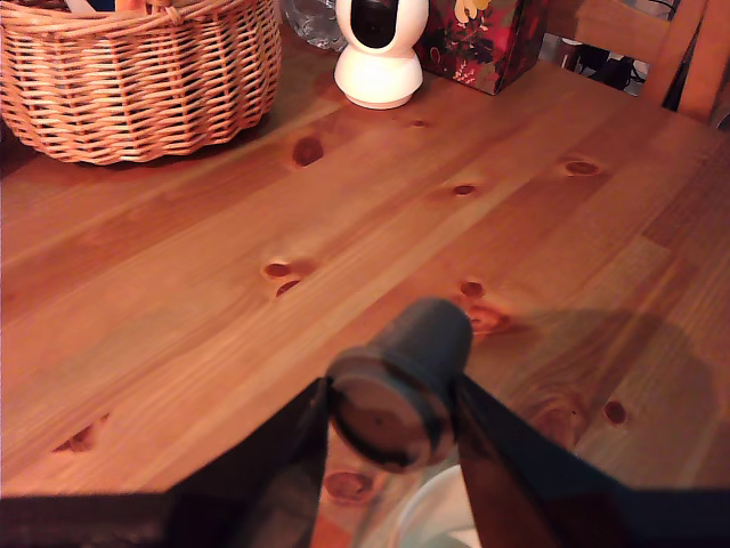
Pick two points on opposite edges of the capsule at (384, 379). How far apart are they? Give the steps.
Physical span ≈ 3.0 cm
Endpoints: (328, 368), (451, 392)
Span in pixels = sqrt((451 - 328)^2 + (392 - 368)^2) = 125 px
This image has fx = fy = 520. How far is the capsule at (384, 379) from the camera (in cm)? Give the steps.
Distance from the camera = focal length * physical span / span in pixels = 520 * 3.0 / 125 = 12.5 cm
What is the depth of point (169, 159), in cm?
41.3
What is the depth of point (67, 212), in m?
0.37
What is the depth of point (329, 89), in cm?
50.0
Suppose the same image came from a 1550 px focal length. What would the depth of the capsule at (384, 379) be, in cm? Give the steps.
Distance from the camera = focal length * physical span / span in pixels = 1550 * 3.0 / 125 = 37.2 cm
